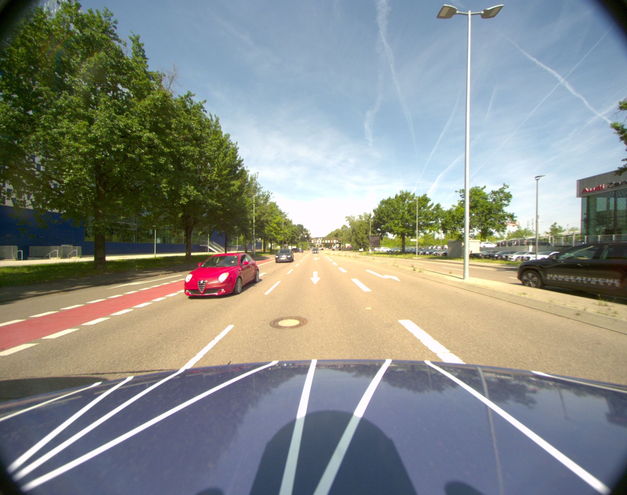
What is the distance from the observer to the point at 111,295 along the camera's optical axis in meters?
8.61

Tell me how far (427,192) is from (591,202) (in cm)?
3217

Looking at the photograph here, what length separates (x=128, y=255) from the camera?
31.7 m

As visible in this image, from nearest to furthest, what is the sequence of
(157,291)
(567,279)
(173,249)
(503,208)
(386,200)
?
(567,279) → (157,291) → (503,208) → (173,249) → (386,200)

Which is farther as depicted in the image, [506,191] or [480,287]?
[506,191]

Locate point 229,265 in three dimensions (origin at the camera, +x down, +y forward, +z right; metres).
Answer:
(0.71, 9.90, -3.84)

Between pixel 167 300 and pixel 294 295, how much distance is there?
431 centimetres

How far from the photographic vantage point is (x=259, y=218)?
4244 cm

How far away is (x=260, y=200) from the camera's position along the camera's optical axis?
43790 mm

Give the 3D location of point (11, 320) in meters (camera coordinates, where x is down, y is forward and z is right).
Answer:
(1.84, 5.76, -7.93)

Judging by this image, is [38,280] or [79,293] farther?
[38,280]

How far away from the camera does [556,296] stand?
6.86 metres

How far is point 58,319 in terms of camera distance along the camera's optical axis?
565 cm

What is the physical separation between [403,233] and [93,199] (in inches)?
1832

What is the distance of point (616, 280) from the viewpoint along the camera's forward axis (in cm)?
522

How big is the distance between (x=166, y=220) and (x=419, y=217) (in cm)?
4073

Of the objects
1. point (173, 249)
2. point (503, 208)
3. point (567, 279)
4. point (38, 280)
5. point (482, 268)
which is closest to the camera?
point (567, 279)

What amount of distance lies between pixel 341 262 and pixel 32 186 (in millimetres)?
21444

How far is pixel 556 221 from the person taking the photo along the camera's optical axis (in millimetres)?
46273

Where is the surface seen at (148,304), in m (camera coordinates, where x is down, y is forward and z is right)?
(1.75, 7.01, -5.31)

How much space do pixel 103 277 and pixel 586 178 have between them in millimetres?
54470

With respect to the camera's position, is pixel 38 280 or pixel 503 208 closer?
pixel 38 280

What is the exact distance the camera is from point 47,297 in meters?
8.44
